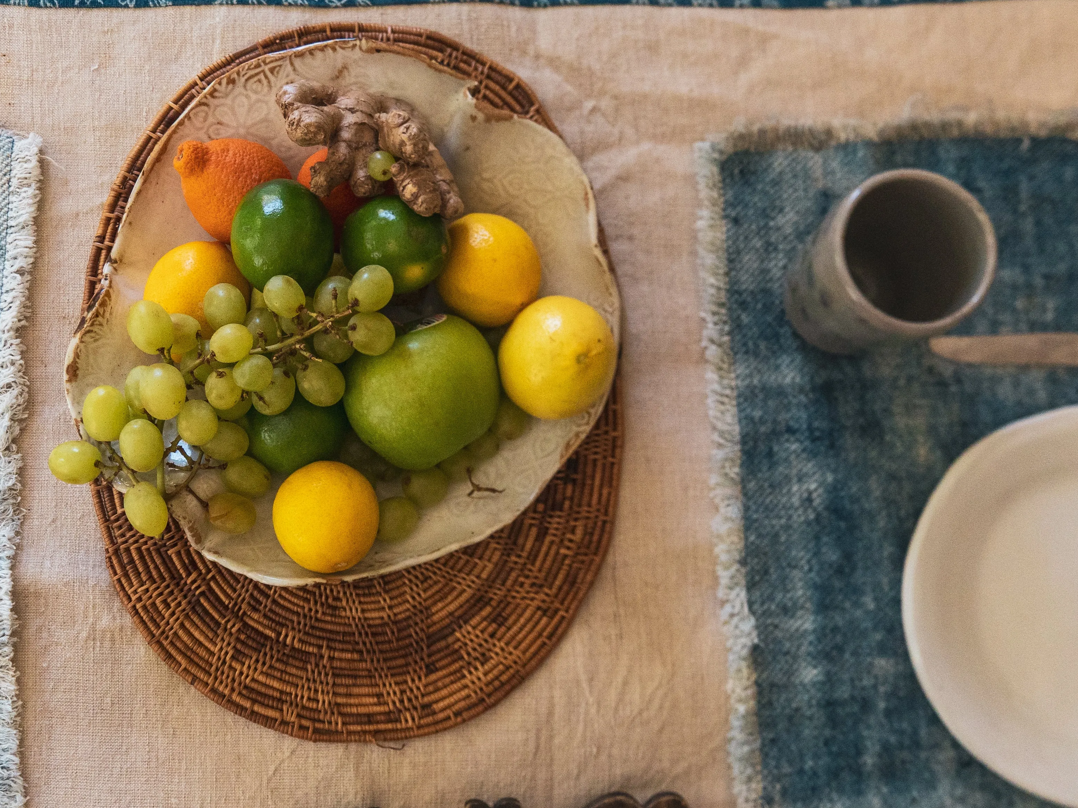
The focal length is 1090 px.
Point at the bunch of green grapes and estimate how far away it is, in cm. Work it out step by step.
Pixel: (220, 391)
Endpoints: (66, 481), (388, 272)
Apparent size = √((388 - 66)² + (481 - 272)²) = 384 px
Physical size ≈ 18.4 cm
Depth = focal length · physical size / apparent size = 1090 · 18.4 / 384 = 52.2 cm
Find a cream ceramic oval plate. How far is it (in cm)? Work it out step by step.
Pixel: (483, 179)
Endpoints: (270, 579), (430, 63)
Apparent size = √((430 - 270)² + (579 - 63)²) = 540 px
Physical size ≈ 28.5 cm
Depth = focal length · physical size / apparent size = 1090 · 28.5 / 540 = 57.5 cm
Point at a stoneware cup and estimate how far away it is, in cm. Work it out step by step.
Pixel: (893, 264)
Endpoints: (793, 324), (983, 208)
Apparent size = √((983 - 793)² + (324 - 208)²) = 223 px
Physical size ≈ 12.1 cm
Depth = focal length · physical size / apparent size = 1090 · 12.1 / 223 = 59.1 cm
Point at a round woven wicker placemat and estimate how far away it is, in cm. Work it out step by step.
Pixel: (392, 617)
Endpoints: (349, 23), (378, 737)
Apparent size = √((378 - 349)² + (737 - 23)²) = 715 px
Physical size ≈ 39.3 cm
Depth = focal length · physical size / apparent size = 1090 · 39.3 / 715 = 59.9 cm
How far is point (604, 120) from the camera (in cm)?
65.1
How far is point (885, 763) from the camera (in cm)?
62.4
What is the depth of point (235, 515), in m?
0.541
